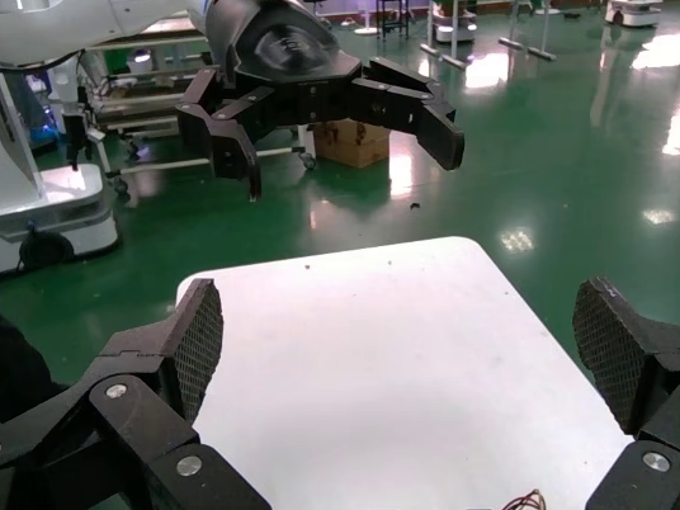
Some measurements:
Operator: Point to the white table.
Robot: <378, 360>
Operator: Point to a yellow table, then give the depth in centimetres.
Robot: not in the image
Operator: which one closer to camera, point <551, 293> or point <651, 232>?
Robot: point <551, 293>
